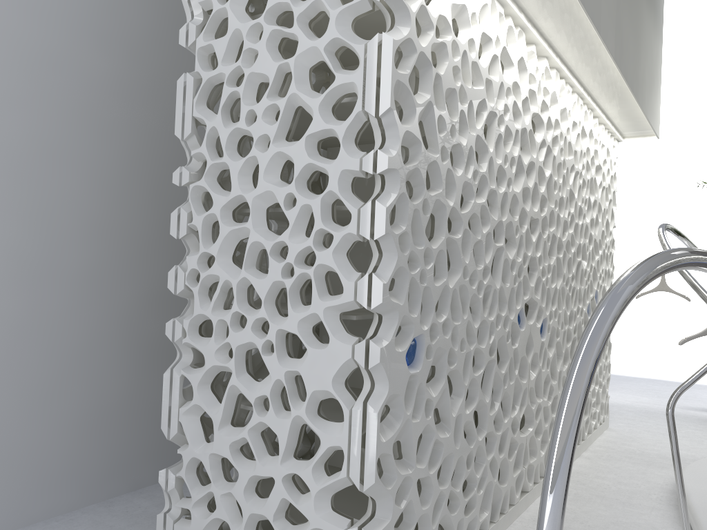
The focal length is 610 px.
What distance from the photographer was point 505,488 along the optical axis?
377cm

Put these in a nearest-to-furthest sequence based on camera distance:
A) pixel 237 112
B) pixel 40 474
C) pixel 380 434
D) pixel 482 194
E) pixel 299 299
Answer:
pixel 380 434
pixel 299 299
pixel 237 112
pixel 482 194
pixel 40 474

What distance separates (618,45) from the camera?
4369 mm

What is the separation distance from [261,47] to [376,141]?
2.47 feet

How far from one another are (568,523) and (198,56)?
3570mm

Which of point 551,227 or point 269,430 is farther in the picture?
point 551,227

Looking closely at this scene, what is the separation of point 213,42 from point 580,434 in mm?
4564

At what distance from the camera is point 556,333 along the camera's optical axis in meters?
4.79

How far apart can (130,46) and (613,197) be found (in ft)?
16.6

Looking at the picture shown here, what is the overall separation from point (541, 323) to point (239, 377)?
240 cm

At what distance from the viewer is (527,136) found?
13.0ft

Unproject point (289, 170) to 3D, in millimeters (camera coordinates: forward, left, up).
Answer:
(3719, 388, 577)

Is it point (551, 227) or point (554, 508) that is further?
point (551, 227)

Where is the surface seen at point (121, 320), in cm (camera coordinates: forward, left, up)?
(407, 154, -37)

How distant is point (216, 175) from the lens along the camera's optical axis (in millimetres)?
3007

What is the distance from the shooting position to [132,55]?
408cm

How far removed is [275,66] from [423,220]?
97 cm

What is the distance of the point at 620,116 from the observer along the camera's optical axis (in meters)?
5.85

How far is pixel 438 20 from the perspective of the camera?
2863 mm

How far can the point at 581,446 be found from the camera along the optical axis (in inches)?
218

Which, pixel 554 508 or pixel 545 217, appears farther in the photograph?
pixel 545 217

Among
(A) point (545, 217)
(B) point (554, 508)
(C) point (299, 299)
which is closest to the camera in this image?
(B) point (554, 508)

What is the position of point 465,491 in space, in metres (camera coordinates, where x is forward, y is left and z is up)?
(3.33, -0.61, -1.23)
